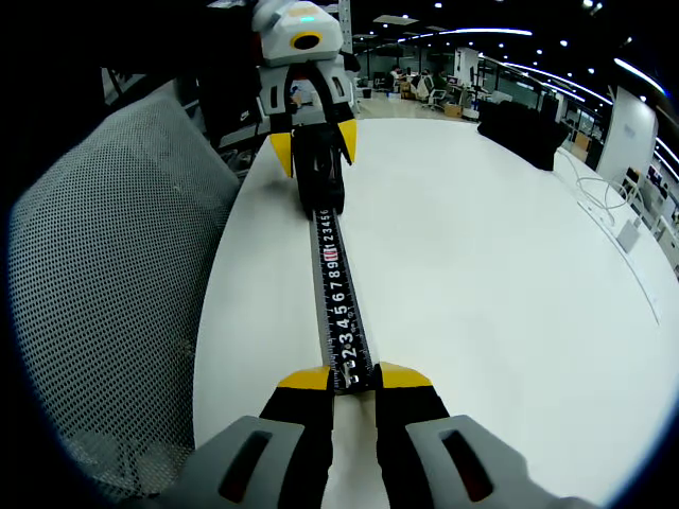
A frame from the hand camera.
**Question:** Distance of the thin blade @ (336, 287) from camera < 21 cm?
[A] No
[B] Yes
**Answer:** B

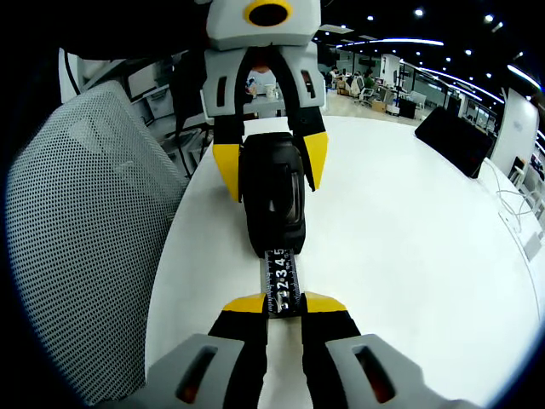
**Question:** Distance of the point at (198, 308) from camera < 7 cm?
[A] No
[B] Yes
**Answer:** A

